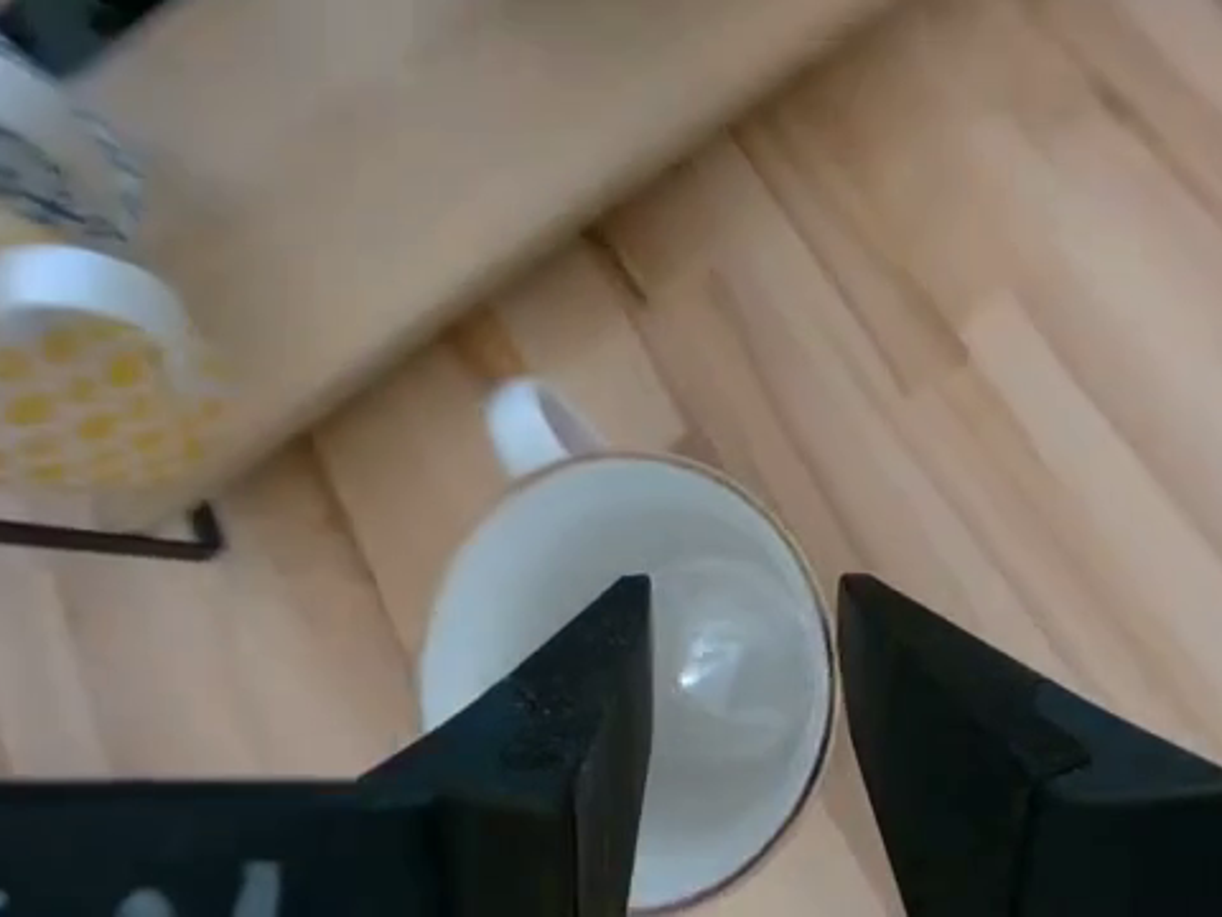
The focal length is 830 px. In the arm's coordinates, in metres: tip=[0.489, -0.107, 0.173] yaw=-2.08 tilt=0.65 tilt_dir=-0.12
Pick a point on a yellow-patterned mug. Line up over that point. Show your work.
Yellow-patterned mug: pixel (39, 360)
Going straight down, the gripper lands at: (856, 641)
Offset right in the image ≈ -0.200 m
Offset up in the image ≈ 0.069 m
Image right, in the arm's axes = (cos(yaw), sin(yaw)) = (cos(-2.08), sin(-2.08)) = (-0.487, -0.873)
Image up, in the arm's axes = (-sin(yaw), cos(yaw)) = (0.873, -0.487)
Move = offset right × image right + offset up × image up = -0.200 × (-0.487, -0.873) + 0.069 × (0.873, -0.487) = (0.158, 0.141) m
New position = tip + move = (0.489, -0.107) + (0.158, 0.141) = (0.647, 0.034) m
Distance to move = √(0.158² + 0.141²) = 0.212 m
Already lined up (within 0.02 m)? 0.212 ≥ 0.02, so no
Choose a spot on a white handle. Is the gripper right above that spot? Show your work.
White handle: pixel (34, 284)
Going straight down, the gripper lands at: (856, 641)
Offset right in the image ≈ -0.186 m
Offset up in the image ≈ 0.083 m
Image right, in the arm's axes = (cos(yaw), sin(yaw)) = (cos(-2.08), sin(-2.08)) = (-0.487, -0.873)
Image up, in the arm's axes = (-sin(yaw), cos(yaw)) = (0.873, -0.487)
Move = offset right × image right + offset up × image up = -0.186 × (-0.487, -0.873) + 0.083 × (0.873, -0.487) = (0.163, 0.122) m
New position = tip + move = (0.489, -0.107) + (0.163, 0.122) = (0.652, 0.015) m
Distance to move = √(0.163² + 0.122²) = 0.204 m
Lined up (within 0.02 m)? 0.204 ≥ 0.02, so no
